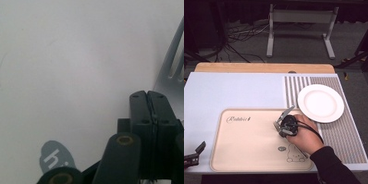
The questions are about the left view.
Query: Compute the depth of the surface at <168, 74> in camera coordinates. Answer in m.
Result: 0.112
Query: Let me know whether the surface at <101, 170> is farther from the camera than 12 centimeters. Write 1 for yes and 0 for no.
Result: 0
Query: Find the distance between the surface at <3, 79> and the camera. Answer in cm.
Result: 13.5
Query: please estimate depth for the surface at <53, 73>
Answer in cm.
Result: 12.9
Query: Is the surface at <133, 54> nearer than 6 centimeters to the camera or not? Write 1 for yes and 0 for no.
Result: 0
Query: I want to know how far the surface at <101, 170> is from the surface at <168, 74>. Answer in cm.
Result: 7.7
